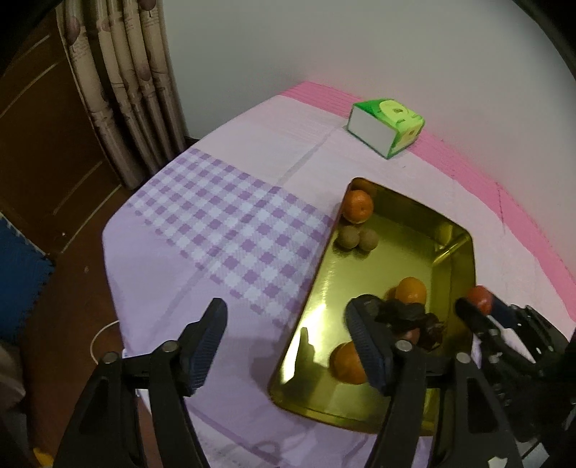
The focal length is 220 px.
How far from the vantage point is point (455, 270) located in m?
0.222

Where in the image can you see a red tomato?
[479,299]

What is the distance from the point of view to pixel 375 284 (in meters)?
0.221

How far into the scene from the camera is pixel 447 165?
1.146 ft

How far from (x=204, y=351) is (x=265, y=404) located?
128 millimetres

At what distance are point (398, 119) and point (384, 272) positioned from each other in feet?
0.848

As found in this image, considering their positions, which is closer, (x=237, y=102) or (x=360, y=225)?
(x=360, y=225)

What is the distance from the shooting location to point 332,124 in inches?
14.38

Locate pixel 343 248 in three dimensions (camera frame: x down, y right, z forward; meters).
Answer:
(0.004, 0.063, 0.238)

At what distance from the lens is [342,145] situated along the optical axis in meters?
0.333

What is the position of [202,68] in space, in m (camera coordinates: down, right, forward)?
(-0.671, -0.322, 0.602)

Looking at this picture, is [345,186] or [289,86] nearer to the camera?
[345,186]

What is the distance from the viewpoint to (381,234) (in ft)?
0.821

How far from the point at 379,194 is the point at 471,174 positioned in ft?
1.122

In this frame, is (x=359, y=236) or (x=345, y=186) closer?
(x=359, y=236)

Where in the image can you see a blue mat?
[18,274]

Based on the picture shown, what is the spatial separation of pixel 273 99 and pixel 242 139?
17.1 centimetres

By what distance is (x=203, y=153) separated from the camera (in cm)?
30.4

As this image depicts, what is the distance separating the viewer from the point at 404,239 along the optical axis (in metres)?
0.249

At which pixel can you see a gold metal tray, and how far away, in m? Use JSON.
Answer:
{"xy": [455, 248], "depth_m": 0.233}
